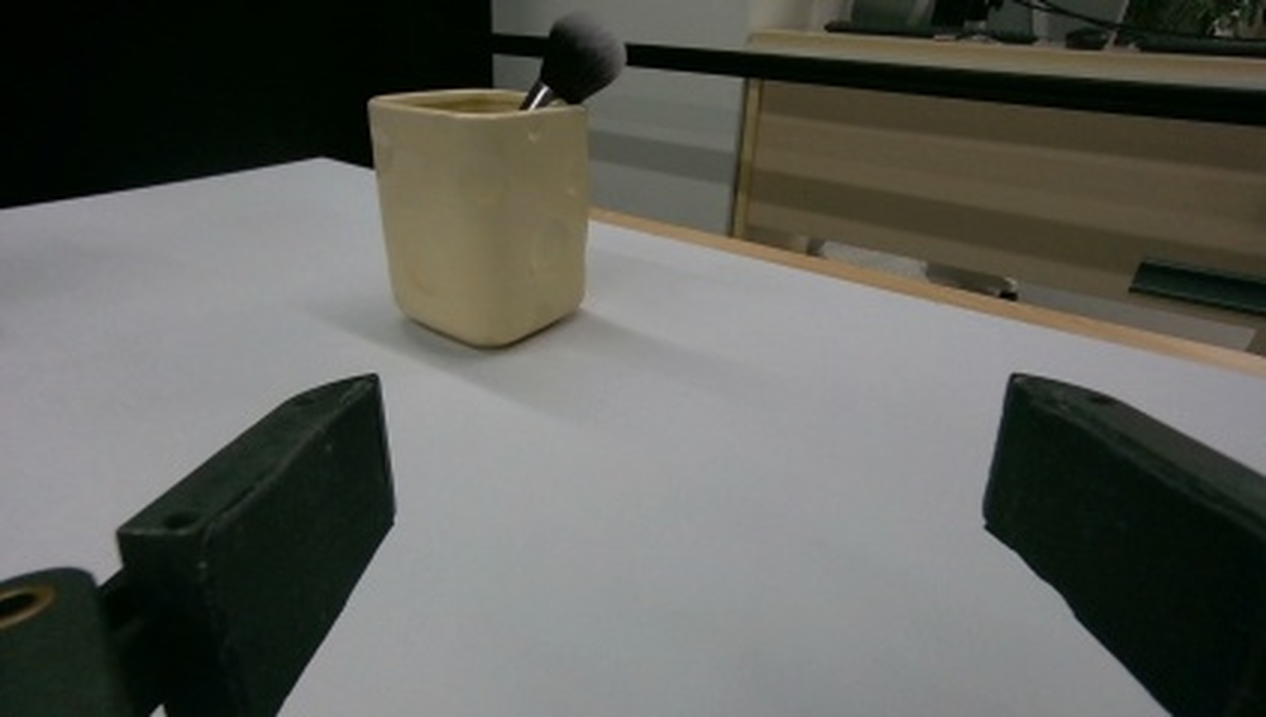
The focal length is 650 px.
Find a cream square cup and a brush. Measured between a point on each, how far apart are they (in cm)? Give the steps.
Cream square cup: at (482, 165), depth ≈ 26.8 cm
Brush: at (583, 67), depth ≈ 29.3 cm
Gap across the image ≈ 6.6 cm
Depth gap = 29.3 - 26.8 = 2.5 cm
Total distance = √(gap across the image² + depth gap²) = √(6.6² + 2.5²) = 7.1 cm
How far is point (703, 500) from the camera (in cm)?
22.6
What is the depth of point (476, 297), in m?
0.30
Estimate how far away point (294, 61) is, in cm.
111.5
